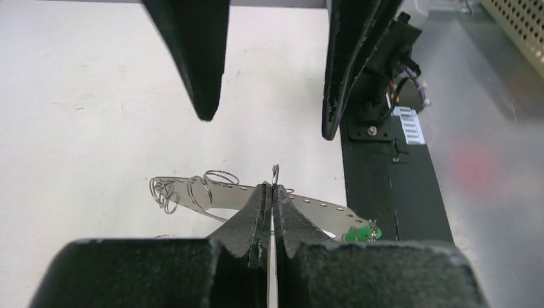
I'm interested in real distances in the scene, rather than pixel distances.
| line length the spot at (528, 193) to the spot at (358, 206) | 23.4 cm |
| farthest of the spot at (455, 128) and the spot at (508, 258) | the spot at (455, 128) |
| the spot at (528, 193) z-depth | 37.3 cm |
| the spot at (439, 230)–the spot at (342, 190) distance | 12.9 cm |
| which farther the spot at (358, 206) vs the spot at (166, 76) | the spot at (166, 76) |
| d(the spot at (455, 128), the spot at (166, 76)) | 47.6 cm |
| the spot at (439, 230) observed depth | 34.9 cm |
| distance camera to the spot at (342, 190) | 37.8 cm |
